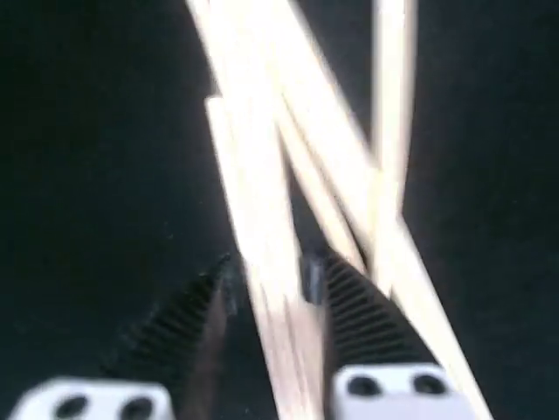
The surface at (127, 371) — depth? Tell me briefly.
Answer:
Around 8.3 cm.
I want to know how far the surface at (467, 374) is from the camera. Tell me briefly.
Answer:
Roughly 13.6 cm from the viewpoint.
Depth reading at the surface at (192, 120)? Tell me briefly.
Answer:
About 10.5 cm from the camera.
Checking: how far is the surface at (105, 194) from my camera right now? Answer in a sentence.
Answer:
It's 11.2 cm away.
